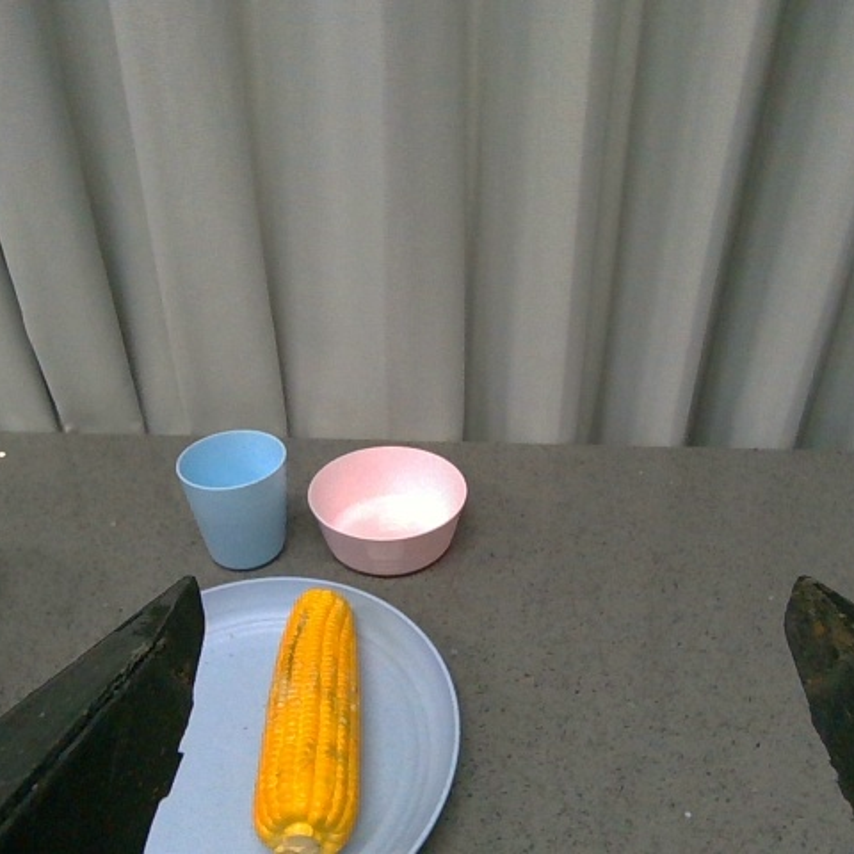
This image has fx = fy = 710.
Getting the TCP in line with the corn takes 6.3 cm left and 23.1 cm down.
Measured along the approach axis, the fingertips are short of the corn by 15.1 cm.
